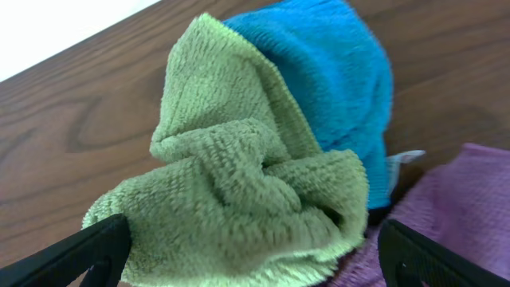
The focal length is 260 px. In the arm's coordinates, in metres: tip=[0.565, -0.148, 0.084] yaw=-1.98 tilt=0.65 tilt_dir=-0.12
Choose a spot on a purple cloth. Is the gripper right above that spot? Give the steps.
Purple cloth: pixel (454, 207)
Going straight down, the gripper lands at: (252, 237)
Offset right in the picture ≈ 0.087 m
Offset up in the picture ≈ 0.010 m
Picture right, in the arm's axes = (cos(yaw), sin(yaw)) = (cos(-1.98), sin(-1.98)) = (-0.398, -0.917)
Picture up, in the arm's axes = (-sin(yaw), cos(yaw)) = (0.917, -0.398)
Move = offset right * picture right + offset up * picture up = 0.087 * (-0.398, -0.917) + 0.010 * (0.917, -0.398) = (-0.025, -0.084) m
Target = tip + move = (0.565, -0.148) + (-0.025, -0.084) = (0.540, -0.232) m
Distance to move = sqrt((-0.025)^2 + (-0.084)^2) = 0.088 m
Lined up (within 0.02 m)? 0.088 >= 0.02, so no
